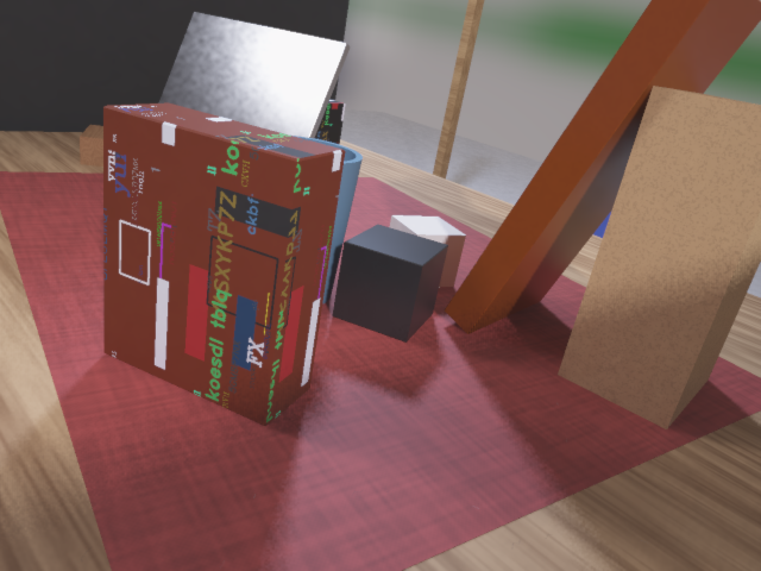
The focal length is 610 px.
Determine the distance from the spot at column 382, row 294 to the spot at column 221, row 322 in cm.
11.9

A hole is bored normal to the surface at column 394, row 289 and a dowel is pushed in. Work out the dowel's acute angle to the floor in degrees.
0

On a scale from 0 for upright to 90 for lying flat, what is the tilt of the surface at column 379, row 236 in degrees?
90

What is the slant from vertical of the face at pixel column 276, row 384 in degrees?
0

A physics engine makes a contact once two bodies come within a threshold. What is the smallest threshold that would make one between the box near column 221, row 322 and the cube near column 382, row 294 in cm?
7.7

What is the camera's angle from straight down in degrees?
67

